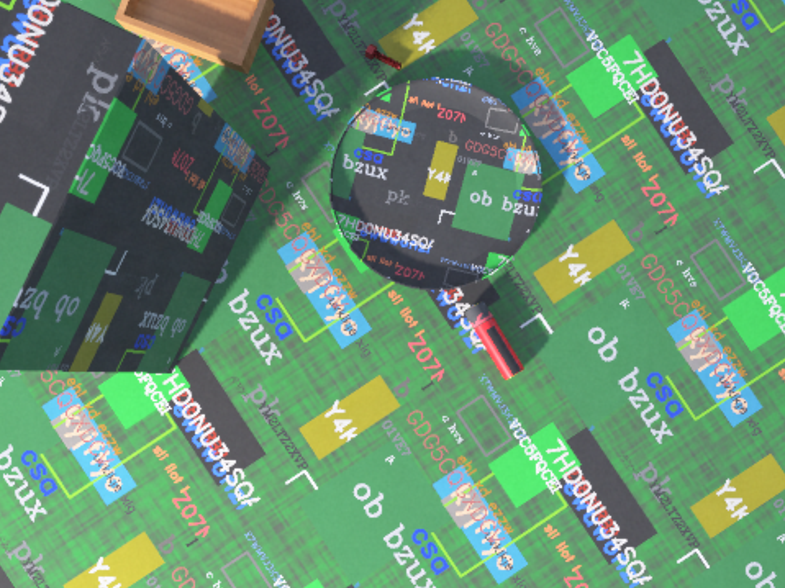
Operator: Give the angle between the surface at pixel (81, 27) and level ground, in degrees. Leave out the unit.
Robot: 0
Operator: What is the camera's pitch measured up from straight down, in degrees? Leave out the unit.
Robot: 7
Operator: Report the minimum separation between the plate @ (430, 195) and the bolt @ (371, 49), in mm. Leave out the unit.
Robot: 13
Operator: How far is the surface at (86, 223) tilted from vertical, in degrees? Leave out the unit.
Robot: 0
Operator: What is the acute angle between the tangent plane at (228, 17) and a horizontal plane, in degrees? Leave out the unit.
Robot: 0
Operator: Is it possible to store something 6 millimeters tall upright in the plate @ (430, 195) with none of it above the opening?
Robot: Yes
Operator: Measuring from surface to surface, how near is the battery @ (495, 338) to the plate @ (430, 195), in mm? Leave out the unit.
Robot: 12
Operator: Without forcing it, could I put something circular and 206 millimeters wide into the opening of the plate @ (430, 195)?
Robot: No
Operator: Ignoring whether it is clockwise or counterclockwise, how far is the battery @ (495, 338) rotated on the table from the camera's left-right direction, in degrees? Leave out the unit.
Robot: 59
